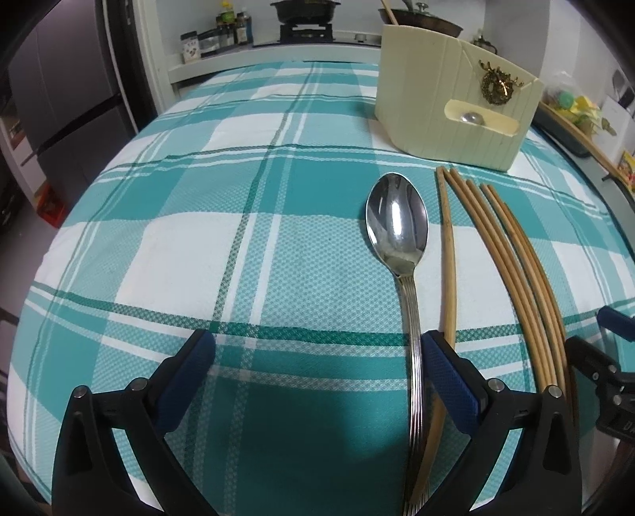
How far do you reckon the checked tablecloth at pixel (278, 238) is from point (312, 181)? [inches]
2.4 in
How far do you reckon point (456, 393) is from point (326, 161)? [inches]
7.4 in
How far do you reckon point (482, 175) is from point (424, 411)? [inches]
8.7 in
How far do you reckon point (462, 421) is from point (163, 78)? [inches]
34.3 in
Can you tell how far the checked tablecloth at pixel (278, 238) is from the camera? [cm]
14.6 cm
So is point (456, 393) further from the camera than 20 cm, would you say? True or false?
false
